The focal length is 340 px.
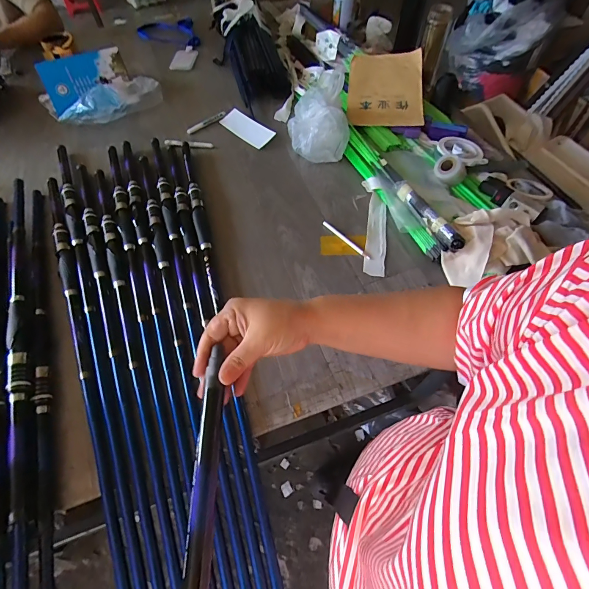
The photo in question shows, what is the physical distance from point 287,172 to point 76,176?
1.569ft

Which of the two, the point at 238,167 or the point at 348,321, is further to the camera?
the point at 238,167

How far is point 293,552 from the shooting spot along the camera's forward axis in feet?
3.449

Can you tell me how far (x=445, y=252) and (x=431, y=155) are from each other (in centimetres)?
31.6

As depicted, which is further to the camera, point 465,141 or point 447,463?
point 465,141

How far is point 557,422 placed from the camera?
174mm

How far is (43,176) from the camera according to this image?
0.774 meters

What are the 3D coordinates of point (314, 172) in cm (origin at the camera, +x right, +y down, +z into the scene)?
(4.7, -29.2, 80.5)

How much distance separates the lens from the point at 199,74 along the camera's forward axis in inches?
39.87

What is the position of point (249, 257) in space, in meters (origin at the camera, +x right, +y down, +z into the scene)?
(-0.088, -0.072, 0.656)

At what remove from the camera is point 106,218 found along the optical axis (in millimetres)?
689

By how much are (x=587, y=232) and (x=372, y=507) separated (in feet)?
2.223

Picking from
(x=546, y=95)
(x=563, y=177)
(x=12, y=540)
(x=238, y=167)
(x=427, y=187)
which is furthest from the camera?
(x=546, y=95)

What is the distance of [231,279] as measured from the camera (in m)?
0.624

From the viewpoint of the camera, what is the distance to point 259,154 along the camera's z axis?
2.787 feet

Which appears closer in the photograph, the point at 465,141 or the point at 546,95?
the point at 465,141

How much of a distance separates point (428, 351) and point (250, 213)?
49.4 centimetres

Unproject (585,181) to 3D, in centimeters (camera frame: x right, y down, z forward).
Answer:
(95.9, -37.3, 111.1)

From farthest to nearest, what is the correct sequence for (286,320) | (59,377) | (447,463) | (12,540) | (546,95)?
(546,95), (59,377), (12,540), (286,320), (447,463)

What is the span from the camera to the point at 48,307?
59.2 centimetres

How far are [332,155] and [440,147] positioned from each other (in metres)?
0.251

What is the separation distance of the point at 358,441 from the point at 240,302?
1058 millimetres

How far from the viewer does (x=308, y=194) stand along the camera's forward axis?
755 millimetres
